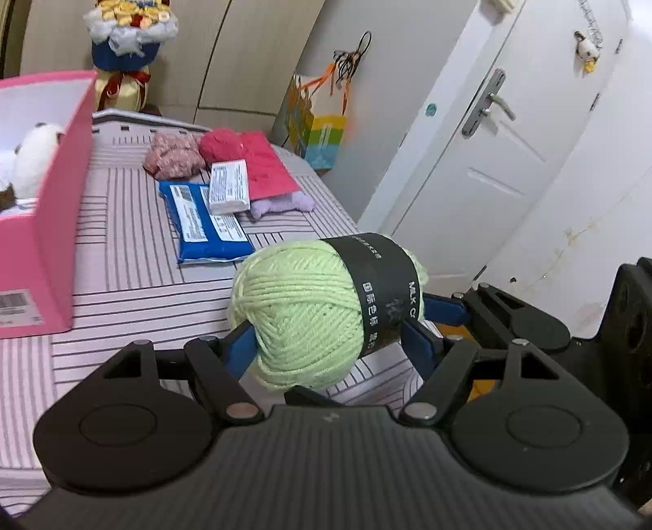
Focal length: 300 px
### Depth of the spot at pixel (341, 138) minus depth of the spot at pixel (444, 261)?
-33.1 cm

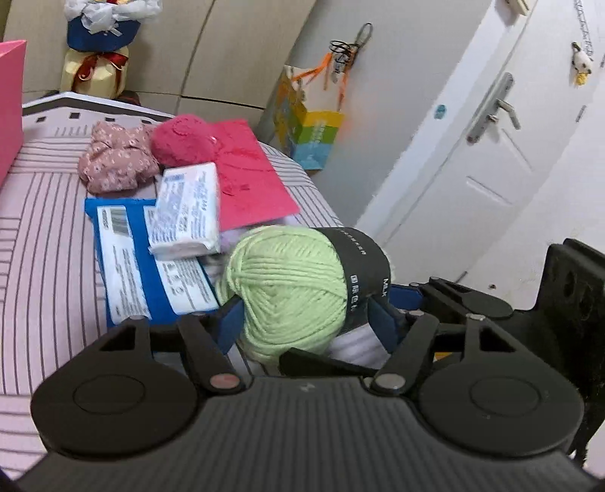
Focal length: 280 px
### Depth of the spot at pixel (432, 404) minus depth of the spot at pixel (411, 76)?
-48.7 cm

